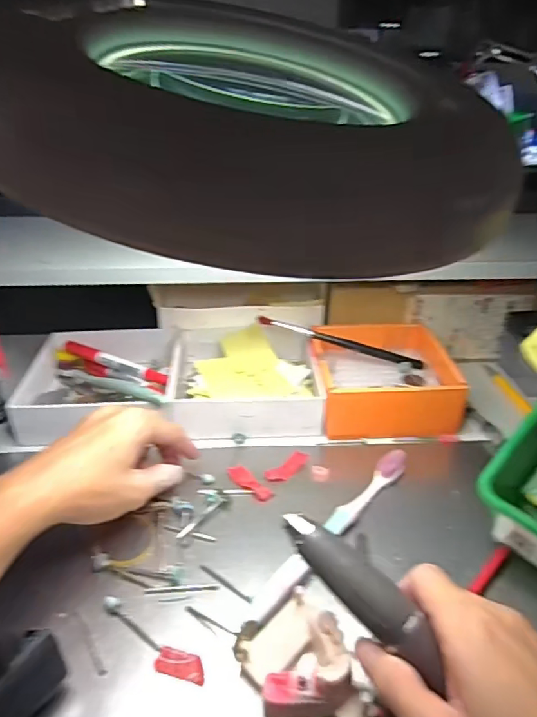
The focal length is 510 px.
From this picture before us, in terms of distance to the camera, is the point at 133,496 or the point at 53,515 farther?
the point at 133,496

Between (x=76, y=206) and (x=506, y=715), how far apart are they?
0.766 ft

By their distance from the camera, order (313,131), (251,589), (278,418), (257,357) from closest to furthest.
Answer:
(313,131), (251,589), (278,418), (257,357)

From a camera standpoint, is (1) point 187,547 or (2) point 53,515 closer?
(2) point 53,515

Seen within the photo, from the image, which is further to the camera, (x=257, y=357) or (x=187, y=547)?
(x=257, y=357)

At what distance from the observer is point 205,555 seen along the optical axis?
338 mm

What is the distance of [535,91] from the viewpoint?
1742 mm

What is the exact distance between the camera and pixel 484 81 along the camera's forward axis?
1759 millimetres

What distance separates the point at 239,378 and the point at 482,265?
248 mm

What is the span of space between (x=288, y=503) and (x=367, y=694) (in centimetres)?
14.8

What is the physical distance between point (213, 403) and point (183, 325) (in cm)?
13.3

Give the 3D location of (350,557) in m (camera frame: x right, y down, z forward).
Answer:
(0.041, 0.099, 0.257)

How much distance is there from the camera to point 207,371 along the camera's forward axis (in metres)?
0.495

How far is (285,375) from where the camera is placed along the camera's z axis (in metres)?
0.490

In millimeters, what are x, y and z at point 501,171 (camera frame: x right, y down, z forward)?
(89, -72, 196)

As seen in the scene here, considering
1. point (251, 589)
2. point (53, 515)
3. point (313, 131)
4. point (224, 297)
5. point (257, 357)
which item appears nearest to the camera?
point (313, 131)

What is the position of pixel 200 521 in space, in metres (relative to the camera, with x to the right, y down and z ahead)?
(-0.047, 0.114, 0.358)

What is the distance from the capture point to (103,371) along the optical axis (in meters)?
0.509

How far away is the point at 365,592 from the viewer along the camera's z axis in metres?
0.248

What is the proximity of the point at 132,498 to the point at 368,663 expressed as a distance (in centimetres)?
16.5

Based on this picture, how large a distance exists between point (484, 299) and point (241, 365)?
10.12 inches

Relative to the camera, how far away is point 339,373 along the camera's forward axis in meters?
0.482

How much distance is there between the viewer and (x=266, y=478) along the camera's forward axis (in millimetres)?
400
